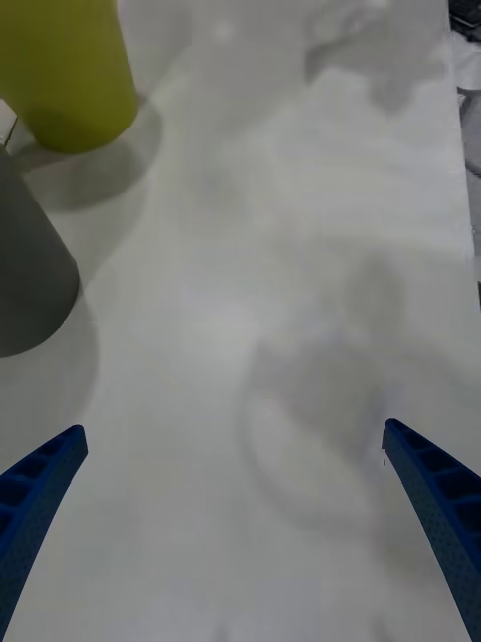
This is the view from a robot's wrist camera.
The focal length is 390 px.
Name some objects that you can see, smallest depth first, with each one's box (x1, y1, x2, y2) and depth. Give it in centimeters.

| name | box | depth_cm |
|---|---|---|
| gray cup | [0, 147, 80, 357] | 37.0 |
| yellow-green cup | [0, 0, 137, 153] | 42.8 |

